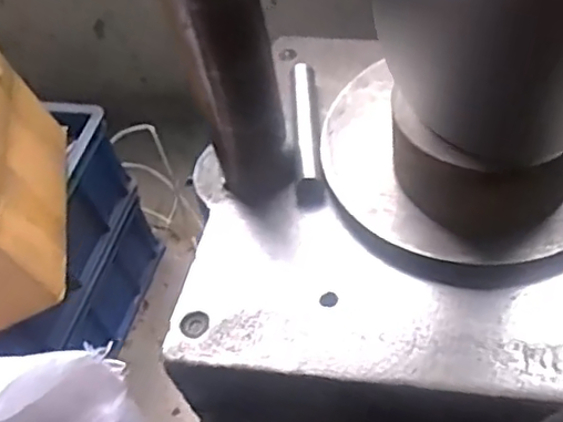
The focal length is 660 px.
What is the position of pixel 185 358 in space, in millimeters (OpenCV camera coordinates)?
(-67, 108, 487)

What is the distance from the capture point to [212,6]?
17.56 inches

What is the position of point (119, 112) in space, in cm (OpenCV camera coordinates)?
(-30.5, -18.8, 133.6)

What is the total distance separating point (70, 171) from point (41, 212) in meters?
0.143

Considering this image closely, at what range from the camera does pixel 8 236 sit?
656 millimetres

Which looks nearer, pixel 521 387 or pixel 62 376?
pixel 521 387

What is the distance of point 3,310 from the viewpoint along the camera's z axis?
701 millimetres

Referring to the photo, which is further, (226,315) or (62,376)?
(62,376)

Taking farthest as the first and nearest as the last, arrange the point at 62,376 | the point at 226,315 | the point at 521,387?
the point at 62,376 → the point at 226,315 → the point at 521,387

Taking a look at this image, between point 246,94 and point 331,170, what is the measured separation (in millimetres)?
94

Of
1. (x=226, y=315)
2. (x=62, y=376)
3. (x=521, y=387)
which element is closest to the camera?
(x=521, y=387)

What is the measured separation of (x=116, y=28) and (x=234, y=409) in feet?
2.833

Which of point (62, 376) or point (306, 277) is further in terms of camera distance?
point (62, 376)

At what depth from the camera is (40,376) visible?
23.23 inches

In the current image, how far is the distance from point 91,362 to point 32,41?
892 mm

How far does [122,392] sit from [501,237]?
1.260ft

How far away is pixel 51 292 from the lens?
2.303ft

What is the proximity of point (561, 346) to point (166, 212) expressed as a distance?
827mm

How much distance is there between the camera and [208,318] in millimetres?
505

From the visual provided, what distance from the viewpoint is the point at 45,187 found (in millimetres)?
766

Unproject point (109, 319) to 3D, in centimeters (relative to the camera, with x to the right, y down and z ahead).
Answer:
(-23.8, 15.6, 96.7)

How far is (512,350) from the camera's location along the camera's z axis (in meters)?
0.441

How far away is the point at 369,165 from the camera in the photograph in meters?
0.551
